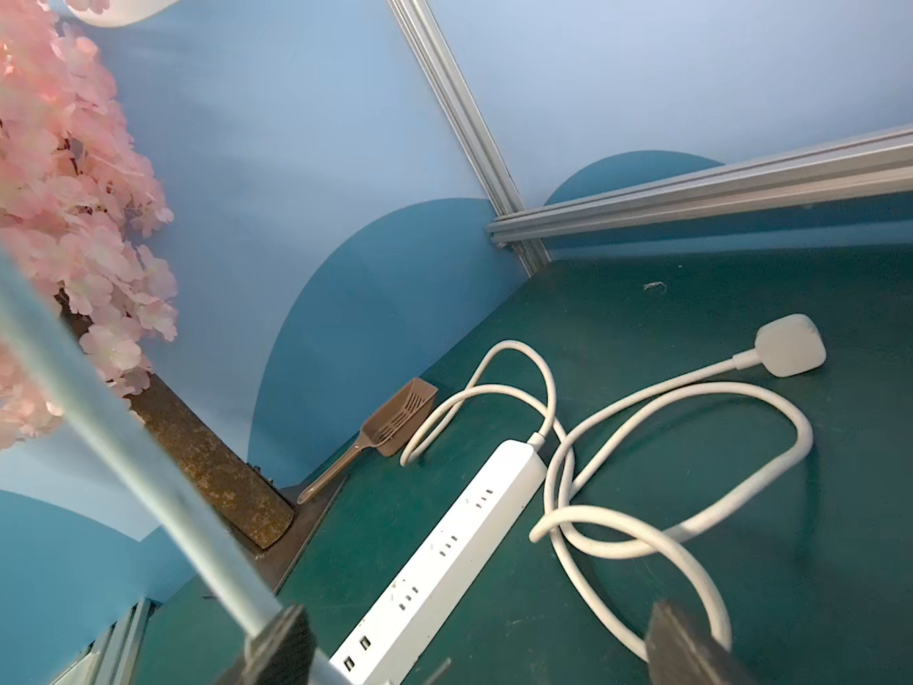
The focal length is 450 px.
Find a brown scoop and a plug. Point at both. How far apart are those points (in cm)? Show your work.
Brown scoop: pixel (414, 393), depth ~ 60.2 cm
Plug: pixel (790, 348), depth ~ 29.9 cm
Gap across the image ~ 28.9 cm
Depth gap = 60.2 - 29.9 = 30.3 cm
Total distance = sqrt(gap across the image**2 + depth gap**2) = sqrt(28.9**2 + 30.3**2) = 41.9 cm
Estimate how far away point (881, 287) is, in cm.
32.6
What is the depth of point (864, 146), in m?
0.308
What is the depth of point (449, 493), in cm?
41.9
